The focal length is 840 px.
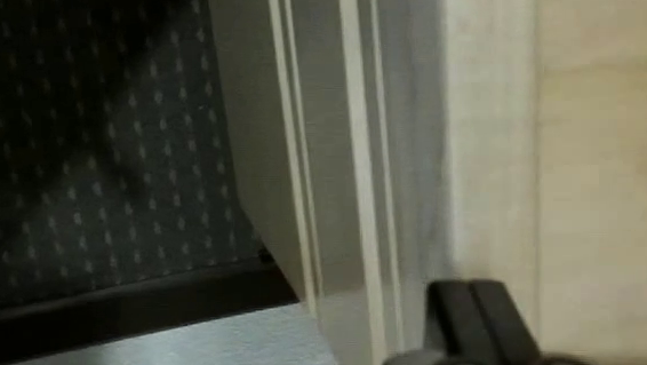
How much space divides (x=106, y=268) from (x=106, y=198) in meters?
0.08

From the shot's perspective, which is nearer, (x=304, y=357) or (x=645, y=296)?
(x=645, y=296)

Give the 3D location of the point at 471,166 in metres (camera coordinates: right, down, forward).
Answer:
(0.029, -0.003, 0.166)

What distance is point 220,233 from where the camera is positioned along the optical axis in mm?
925

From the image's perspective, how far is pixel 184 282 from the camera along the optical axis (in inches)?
36.10

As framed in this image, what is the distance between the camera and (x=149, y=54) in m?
0.85

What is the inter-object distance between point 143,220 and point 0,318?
0.585ft

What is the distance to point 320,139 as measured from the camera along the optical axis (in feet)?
1.55

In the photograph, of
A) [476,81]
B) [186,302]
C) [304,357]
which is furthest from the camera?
[186,302]

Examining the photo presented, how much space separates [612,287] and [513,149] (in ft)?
0.13

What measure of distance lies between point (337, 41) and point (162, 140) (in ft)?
1.67

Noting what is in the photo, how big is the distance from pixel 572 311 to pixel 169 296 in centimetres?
75.0

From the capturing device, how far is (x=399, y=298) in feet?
1.27

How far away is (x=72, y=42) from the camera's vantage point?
0.83 meters

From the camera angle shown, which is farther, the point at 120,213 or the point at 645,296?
the point at 120,213

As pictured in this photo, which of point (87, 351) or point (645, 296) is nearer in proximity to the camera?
point (645, 296)

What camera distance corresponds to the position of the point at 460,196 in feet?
0.55

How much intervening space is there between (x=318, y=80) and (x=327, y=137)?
3.1 cm

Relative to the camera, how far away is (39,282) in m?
0.89

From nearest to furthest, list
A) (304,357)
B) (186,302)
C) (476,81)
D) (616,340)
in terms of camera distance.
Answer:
(476,81) → (616,340) → (304,357) → (186,302)

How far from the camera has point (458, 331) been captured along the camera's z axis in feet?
0.47

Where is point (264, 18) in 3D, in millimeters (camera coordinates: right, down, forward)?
(-38, -104, 548)

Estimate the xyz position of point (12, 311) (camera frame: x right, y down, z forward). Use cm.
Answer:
(-32.9, 13.7, 88.2)
